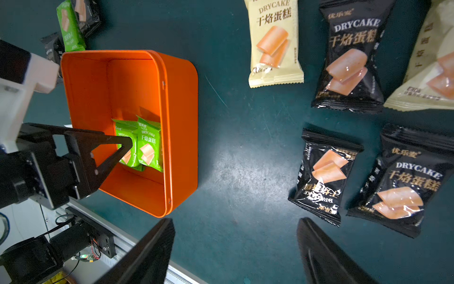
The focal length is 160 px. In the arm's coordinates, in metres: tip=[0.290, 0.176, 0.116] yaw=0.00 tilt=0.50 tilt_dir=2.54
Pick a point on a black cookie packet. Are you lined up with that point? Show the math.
Black cookie packet: pixel (330, 154)
Going straight down, the gripper lands at: (271, 168)
Error right in the picture ≈ 0.057 m
Error up in the picture ≈ 0.028 m
Picture right, in the arm's axes = (cos(yaw), sin(yaw)) = (cos(0.00), sin(0.00)) = (1.000, 0.000)
Picture up, in the arm's axes = (-sin(yaw), cos(yaw)) = (0.000, 1.000)
Move = error right × picture right + error up × picture up = 0.057 × (1.000, 0.000) + 0.028 × (0.000, 1.000) = (0.057, 0.028) m
New position = tip + move = (0.290, 0.176) + (0.057, 0.028) = (0.347, 0.204) m
Length of the move = √(0.057² + 0.028²) = 0.064 m
Lined up (within 0.02 m)? 0.064 ≥ 0.02, so no
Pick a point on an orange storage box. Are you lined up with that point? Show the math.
Orange storage box: pixel (119, 84)
Going straight down, the gripper lands at: (271, 168)
Error right in the picture ≈ -0.260 m
Error up in the picture ≈ 0.101 m
Picture right, in the arm's axes = (cos(yaw), sin(yaw)) = (cos(0.00), sin(0.00)) = (1.000, 0.000)
Picture up, in the arm's axes = (-sin(yaw), cos(yaw)) = (0.000, 1.000)
Move = error right × picture right + error up × picture up = -0.260 × (1.000, 0.000) + 0.101 × (0.000, 1.000) = (-0.260, 0.101) m
New position = tip + move = (0.290, 0.176) + (-0.260, 0.101) = (0.030, 0.277) m
Length of the move = √((-0.260)² + 0.101²) = 0.279 m
Lined up (within 0.02 m)? 0.279 ≥ 0.02, so no
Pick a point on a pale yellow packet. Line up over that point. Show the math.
Pale yellow packet: pixel (273, 16)
Going straight down, the gripper lands at: (271, 168)
Error right in the picture ≈ -0.002 m
Error up in the picture ≈ 0.145 m
Picture right, in the arm's axes = (cos(yaw), sin(yaw)) = (cos(0.00), sin(0.00)) = (1.000, 0.000)
Picture up, in the arm's axes = (-sin(yaw), cos(yaw)) = (0.000, 1.000)
Move = error right × picture right + error up × picture up = -0.002 × (1.000, 0.000) + 0.145 × (0.000, 1.000) = (-0.002, 0.145) m
New position = tip + move = (0.290, 0.176) + (-0.002, 0.145) = (0.288, 0.321) m
Length of the move = √((-0.002)² + 0.145²) = 0.145 m
Lined up to begin with (within 0.02 m)? 0.145 ≥ 0.02, so no
